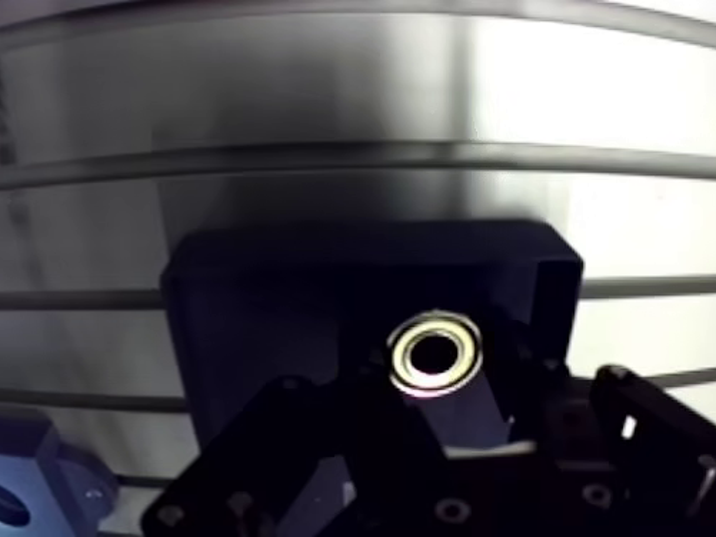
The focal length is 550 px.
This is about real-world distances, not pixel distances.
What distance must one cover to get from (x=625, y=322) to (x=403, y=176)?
0.11 metres

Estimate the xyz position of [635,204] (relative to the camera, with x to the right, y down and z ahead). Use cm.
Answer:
(10.1, -2.3, 18.0)

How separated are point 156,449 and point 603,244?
0.664 feet

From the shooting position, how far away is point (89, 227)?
175mm

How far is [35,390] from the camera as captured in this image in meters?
0.21

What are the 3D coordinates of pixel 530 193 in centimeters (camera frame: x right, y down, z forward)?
(5.8, -2.5, 17.7)

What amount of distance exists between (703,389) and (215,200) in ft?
0.77

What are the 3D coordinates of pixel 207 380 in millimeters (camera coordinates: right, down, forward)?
(-55, 41, 193)

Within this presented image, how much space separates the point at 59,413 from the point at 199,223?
0.12 m

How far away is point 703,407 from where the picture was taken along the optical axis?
23.0 centimetres

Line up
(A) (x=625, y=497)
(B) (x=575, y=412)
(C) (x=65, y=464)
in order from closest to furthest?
1. (A) (x=625, y=497)
2. (B) (x=575, y=412)
3. (C) (x=65, y=464)

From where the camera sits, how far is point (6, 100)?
5.99 inches

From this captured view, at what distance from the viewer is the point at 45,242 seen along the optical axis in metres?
0.18

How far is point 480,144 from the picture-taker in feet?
0.58

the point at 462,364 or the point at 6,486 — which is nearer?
the point at 462,364

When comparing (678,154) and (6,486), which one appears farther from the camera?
(6,486)

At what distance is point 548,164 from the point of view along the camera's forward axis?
0.18 meters

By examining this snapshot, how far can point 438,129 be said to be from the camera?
0.545ft

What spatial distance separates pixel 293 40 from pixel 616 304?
0.15 metres

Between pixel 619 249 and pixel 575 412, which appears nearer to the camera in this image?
pixel 575 412

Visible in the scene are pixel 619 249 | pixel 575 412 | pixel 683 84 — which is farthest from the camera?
pixel 619 249

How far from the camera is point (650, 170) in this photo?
18.0cm

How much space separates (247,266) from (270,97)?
0.169 ft
